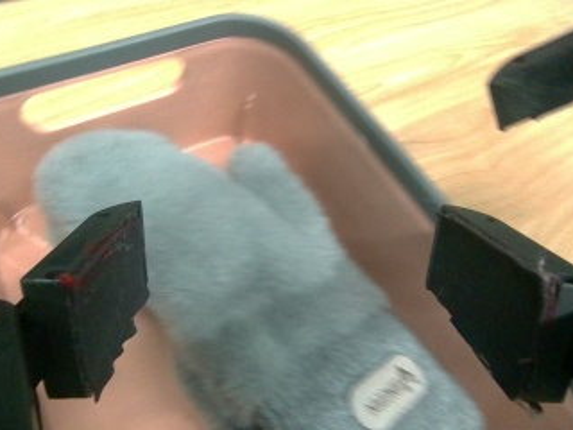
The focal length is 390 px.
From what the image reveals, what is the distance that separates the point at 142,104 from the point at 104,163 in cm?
5.7

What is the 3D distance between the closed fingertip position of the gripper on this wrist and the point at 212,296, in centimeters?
3.9

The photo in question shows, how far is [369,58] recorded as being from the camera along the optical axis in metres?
0.345

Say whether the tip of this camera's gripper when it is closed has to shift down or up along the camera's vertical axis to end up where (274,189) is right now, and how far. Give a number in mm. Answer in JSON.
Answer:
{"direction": "up", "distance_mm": 21}

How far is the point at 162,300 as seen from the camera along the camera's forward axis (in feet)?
0.423

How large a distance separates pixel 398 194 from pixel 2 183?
0.196m

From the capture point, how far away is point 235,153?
0.679 feet

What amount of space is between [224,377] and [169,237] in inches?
2.10

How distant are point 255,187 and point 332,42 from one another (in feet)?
0.698

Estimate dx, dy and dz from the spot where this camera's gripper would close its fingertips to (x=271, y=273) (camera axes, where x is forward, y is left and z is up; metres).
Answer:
(0.034, 0.006, -0.015)

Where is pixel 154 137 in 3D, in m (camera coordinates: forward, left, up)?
(0.178, 0.062, 0.037)

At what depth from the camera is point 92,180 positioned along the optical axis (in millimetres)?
158

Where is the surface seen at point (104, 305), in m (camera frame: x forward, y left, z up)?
(0.070, 0.034, -0.017)

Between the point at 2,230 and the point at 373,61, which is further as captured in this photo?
the point at 373,61

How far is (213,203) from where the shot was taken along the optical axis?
0.159 metres

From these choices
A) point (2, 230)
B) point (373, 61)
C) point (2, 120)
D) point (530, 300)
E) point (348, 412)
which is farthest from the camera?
point (373, 61)

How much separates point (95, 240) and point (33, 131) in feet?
0.474

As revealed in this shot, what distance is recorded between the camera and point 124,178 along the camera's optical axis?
0.530 feet

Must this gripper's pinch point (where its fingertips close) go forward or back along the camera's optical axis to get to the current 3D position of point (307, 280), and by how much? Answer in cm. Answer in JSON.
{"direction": "forward", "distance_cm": 4.2}

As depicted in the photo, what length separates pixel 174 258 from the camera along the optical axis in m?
0.138

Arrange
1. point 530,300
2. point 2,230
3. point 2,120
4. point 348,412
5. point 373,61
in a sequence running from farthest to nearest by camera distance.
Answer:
point 373,61 → point 2,230 → point 2,120 → point 348,412 → point 530,300

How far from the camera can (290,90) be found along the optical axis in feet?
0.701

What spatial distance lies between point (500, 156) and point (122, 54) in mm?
283

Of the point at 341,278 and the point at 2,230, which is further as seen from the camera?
the point at 2,230

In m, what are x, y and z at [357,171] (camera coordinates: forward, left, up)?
(0.196, -0.034, 0.022)

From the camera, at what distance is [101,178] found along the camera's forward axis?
15.9cm

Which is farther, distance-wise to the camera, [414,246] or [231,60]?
[231,60]
